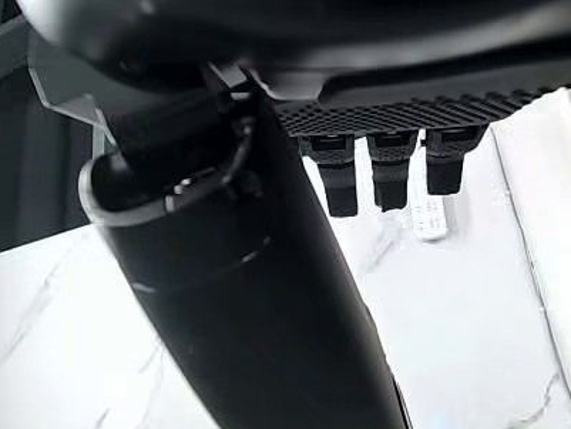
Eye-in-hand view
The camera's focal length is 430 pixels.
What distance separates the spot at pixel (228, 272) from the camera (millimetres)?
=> Its depth is about 62 mm.
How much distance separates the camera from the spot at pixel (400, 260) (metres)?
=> It's 0.936 m away.
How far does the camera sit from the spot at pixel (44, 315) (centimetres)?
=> Close to 137.2 cm.
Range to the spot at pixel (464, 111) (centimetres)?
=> Roughly 7.2 cm from the viewpoint.
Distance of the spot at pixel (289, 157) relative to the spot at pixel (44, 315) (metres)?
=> approx 1.527 m
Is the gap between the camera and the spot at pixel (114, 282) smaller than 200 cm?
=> yes
